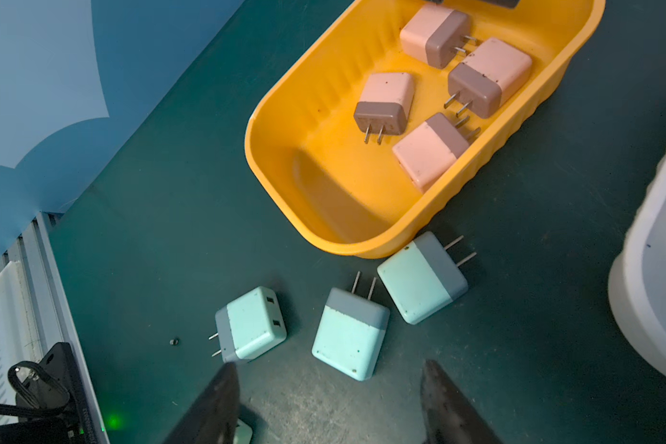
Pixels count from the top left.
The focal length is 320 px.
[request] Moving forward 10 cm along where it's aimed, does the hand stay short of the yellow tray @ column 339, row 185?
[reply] yes
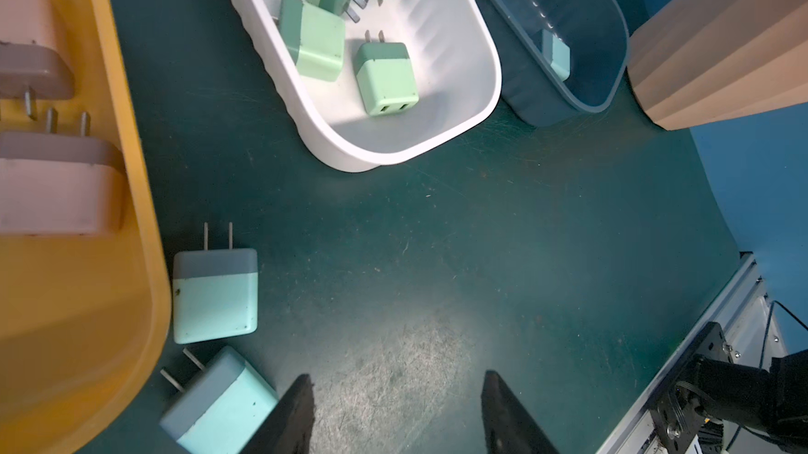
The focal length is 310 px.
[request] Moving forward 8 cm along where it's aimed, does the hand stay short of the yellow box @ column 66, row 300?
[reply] no
